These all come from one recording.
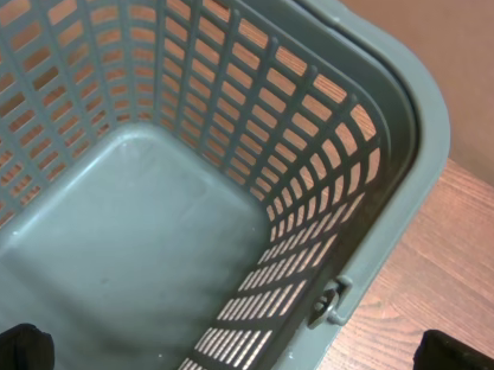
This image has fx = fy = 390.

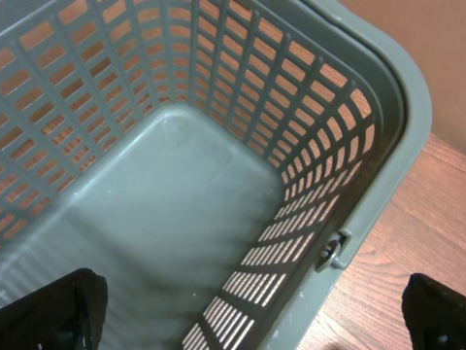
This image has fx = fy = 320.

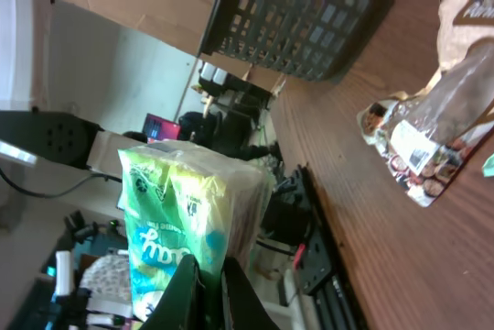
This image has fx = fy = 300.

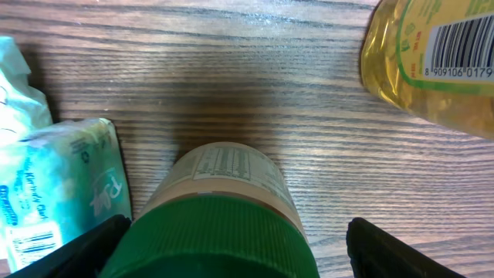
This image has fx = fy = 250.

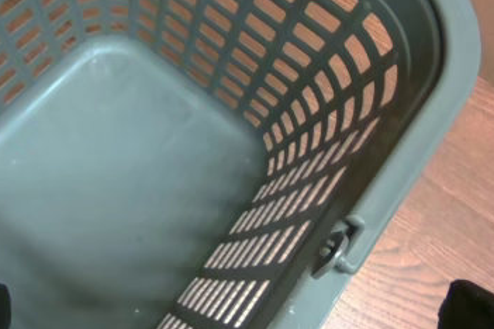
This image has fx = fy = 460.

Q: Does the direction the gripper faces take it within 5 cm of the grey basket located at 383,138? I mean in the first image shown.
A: No.
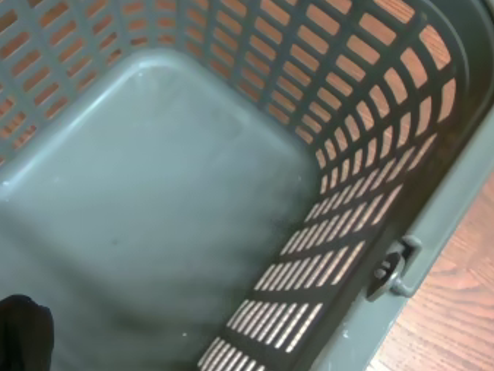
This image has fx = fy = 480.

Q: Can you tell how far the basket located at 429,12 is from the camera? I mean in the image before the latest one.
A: 23.0 cm.
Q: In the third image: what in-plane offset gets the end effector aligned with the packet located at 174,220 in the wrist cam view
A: 1.4 cm to the left, 1.3 cm up.
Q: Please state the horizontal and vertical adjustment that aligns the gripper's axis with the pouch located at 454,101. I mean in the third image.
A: 21.4 cm to the right, 1.2 cm up.
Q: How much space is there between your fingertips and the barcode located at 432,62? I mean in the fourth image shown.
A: 8.6 cm.
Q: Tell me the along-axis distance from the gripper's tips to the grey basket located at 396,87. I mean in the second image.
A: 15.2 cm.
